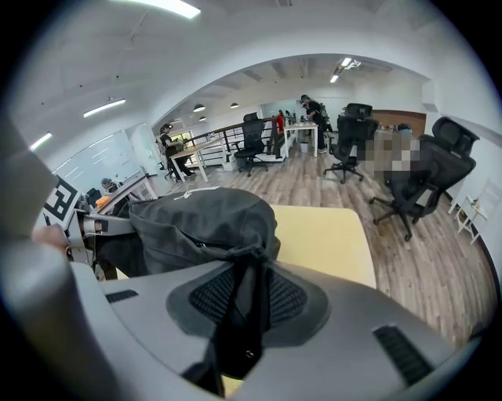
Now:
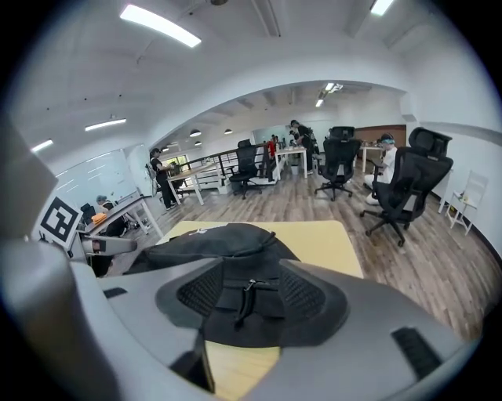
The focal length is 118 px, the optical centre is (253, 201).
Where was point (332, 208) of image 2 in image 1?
[341, 191]
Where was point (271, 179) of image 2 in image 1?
[278, 156]
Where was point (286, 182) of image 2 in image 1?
[294, 160]
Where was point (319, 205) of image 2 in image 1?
[327, 187]
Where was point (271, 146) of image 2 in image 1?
[280, 120]
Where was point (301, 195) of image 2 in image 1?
[309, 174]
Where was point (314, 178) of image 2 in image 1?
[324, 157]
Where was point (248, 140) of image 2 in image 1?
[255, 113]
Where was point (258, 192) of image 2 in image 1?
[264, 169]
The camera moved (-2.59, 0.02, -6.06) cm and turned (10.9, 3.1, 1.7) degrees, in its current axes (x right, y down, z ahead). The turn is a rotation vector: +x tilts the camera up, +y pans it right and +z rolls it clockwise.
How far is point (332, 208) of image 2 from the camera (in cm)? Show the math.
In image 1: (341, 191)
Lens distortion: too large to triangulate
Estimated depth ≈ 155.7 cm
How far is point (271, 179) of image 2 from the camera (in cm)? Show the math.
In image 1: (278, 156)
Lens distortion: small
Without the rotation = (278, 156) rotated by (-10.9, -3.1, -1.7) degrees = (269, 180)
Parallax in x = 269 − 271 = -2 px, too small to triangulate
Estimated depth ≈ 286.3 cm
